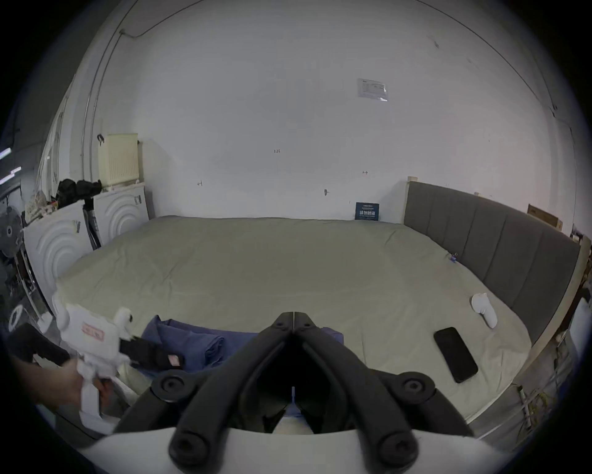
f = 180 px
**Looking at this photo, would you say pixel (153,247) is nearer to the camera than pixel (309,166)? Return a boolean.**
True

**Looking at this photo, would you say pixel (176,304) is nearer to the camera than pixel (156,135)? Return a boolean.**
True

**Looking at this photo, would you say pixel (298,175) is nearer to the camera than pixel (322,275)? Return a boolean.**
False

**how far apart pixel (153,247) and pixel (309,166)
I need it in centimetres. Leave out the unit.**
107.2

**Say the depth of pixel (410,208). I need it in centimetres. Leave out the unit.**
99.4

